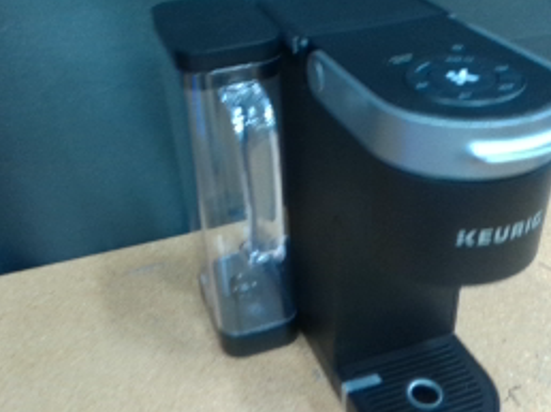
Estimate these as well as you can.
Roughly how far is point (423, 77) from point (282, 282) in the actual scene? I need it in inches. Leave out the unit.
10.4
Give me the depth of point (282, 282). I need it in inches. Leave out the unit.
23.2
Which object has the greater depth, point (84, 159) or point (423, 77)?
point (84, 159)
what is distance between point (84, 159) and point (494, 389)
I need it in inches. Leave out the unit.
18.0
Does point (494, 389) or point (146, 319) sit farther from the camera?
point (146, 319)
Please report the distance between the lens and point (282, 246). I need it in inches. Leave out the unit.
19.9
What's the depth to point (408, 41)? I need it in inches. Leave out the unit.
17.1
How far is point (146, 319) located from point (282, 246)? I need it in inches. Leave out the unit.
9.0
